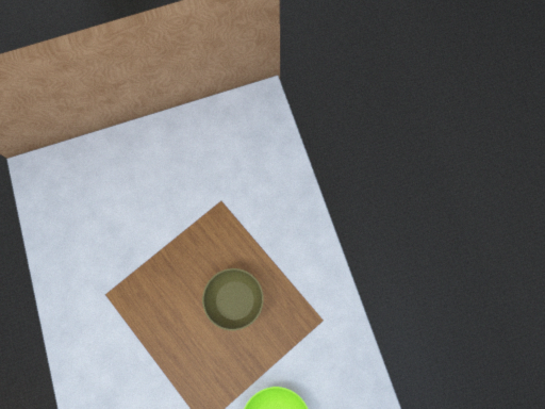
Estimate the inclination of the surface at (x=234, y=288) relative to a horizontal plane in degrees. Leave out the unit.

1

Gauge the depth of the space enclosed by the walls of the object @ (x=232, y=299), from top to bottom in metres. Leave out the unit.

0.049

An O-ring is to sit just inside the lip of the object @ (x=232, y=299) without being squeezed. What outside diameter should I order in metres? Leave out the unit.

0.123

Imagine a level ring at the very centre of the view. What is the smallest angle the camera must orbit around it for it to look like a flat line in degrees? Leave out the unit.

76

